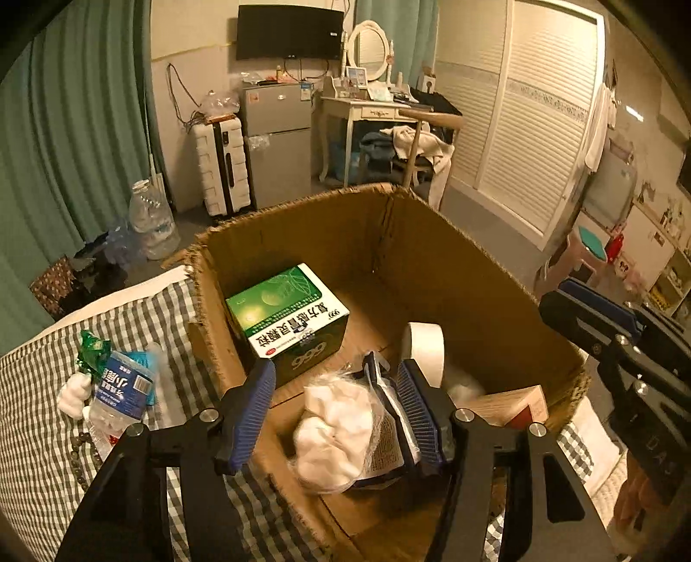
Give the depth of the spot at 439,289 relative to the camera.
around 27.5 centimeters
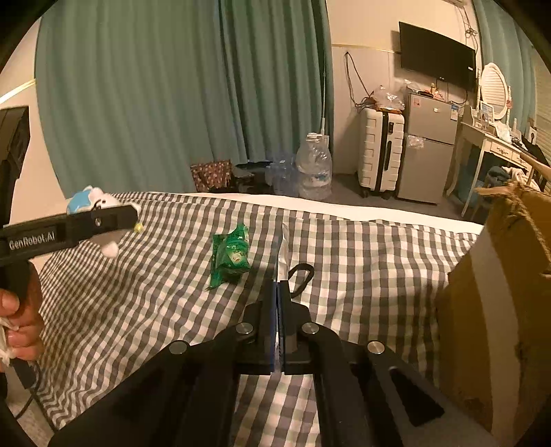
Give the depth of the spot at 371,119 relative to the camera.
around 111.5 centimeters
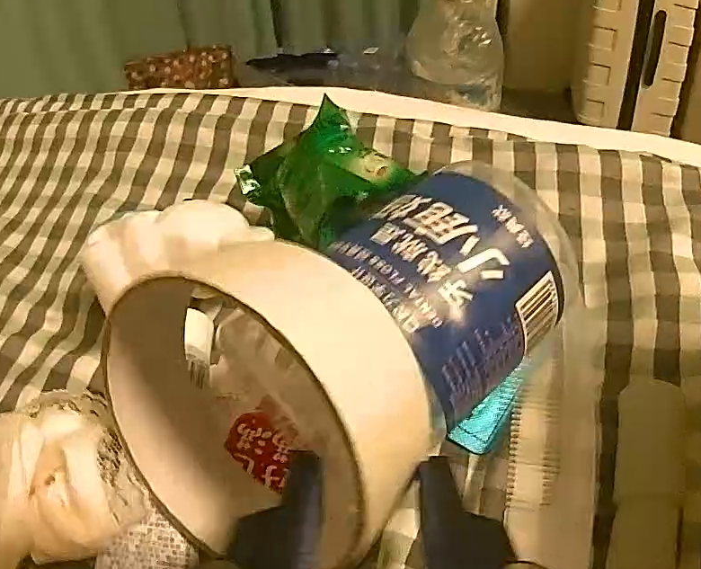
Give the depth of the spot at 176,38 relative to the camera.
around 159.0 centimeters
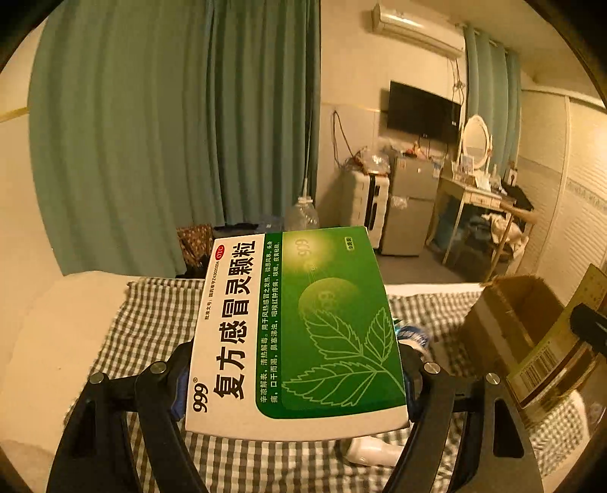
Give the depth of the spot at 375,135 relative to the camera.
around 165.7 centimeters
